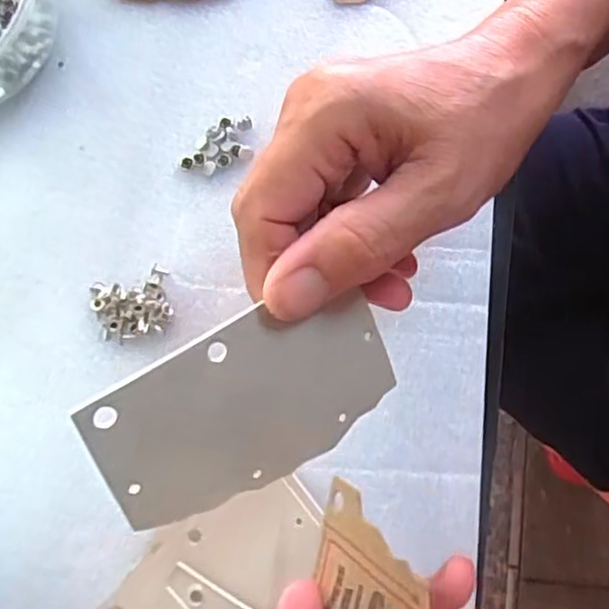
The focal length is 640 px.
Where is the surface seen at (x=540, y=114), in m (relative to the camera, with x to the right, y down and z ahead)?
(0.080, -0.064, 0.199)

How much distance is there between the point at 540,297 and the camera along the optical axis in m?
0.432

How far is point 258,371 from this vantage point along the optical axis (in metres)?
0.202

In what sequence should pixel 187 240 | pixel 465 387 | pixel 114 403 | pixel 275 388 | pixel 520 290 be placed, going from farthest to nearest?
pixel 520 290 → pixel 187 240 → pixel 465 387 → pixel 275 388 → pixel 114 403

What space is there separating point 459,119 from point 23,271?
0.218m

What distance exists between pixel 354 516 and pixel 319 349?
0.193ft

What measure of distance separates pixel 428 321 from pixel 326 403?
3.05 inches

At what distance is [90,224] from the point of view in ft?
1.033

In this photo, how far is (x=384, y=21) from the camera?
0.293 m

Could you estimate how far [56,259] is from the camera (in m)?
0.316

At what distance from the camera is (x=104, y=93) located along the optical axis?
32.1 cm

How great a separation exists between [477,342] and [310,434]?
0.089 meters

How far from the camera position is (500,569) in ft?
3.181

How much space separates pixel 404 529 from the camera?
0.883ft

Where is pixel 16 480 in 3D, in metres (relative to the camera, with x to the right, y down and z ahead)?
(-0.109, 0.065, 0.306)

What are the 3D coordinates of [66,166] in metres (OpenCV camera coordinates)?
(-0.108, -0.068, 0.320)

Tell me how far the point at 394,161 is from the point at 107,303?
0.522ft

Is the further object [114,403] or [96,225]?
[96,225]

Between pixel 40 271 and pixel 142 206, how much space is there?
0.167 ft

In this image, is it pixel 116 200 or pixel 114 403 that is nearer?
pixel 114 403

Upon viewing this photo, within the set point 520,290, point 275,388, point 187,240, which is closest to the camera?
point 275,388

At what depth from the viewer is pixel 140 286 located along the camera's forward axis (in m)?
0.305
